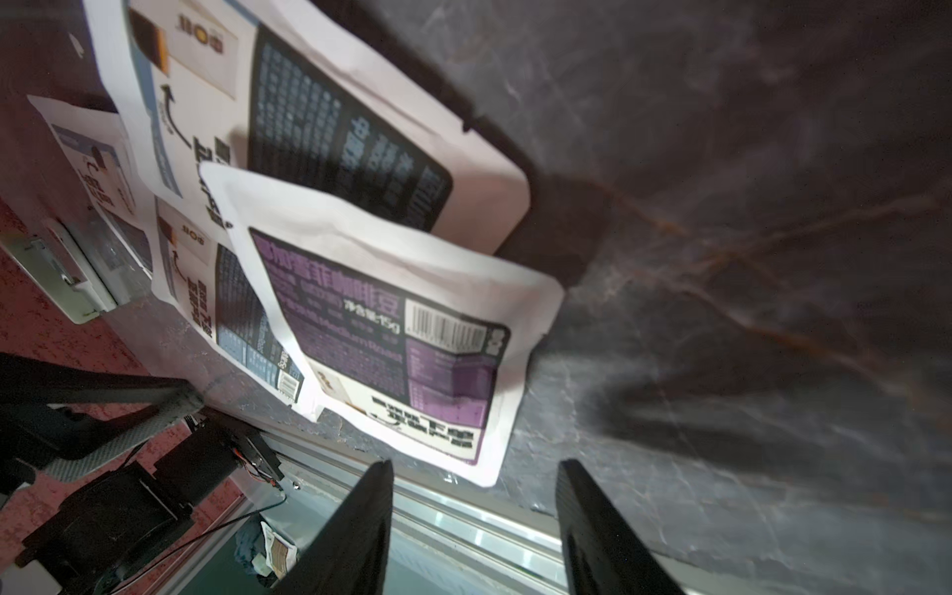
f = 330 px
Q1. I need to know whether the purple-labelled coffee pouch at column 392, row 335 is less than 9 cm from the hand's fingertips. Write 1 for yes and 0 for no.
A1. 1

